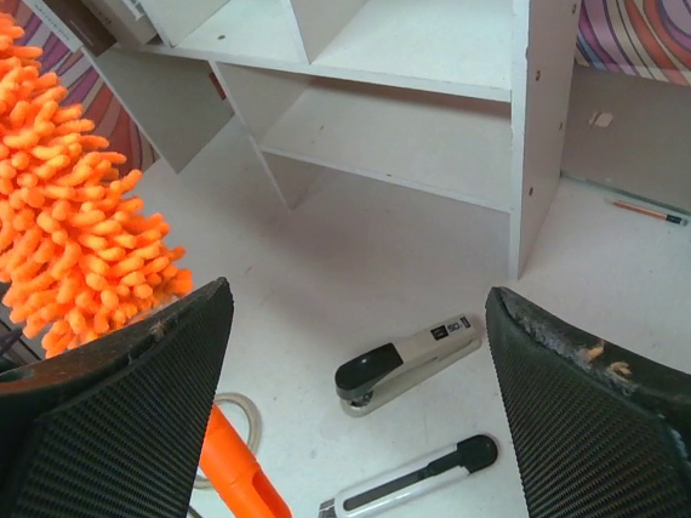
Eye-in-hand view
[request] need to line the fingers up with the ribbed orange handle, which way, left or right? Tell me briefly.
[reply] The ribbed orange handle? left.
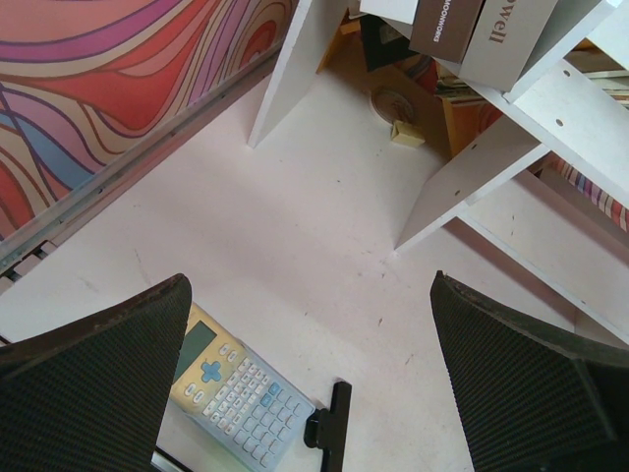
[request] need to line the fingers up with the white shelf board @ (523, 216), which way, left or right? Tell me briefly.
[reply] The white shelf board @ (523, 216)? right.
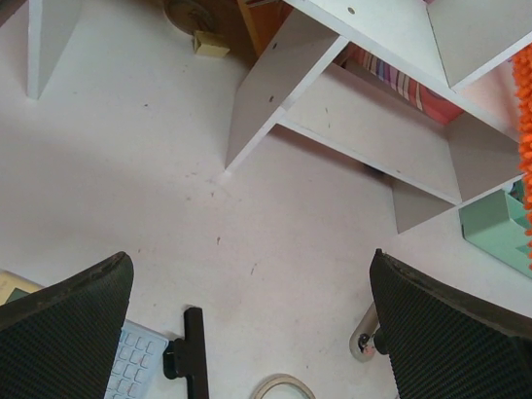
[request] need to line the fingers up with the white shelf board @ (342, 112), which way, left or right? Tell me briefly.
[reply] The white shelf board @ (342, 112)? right.
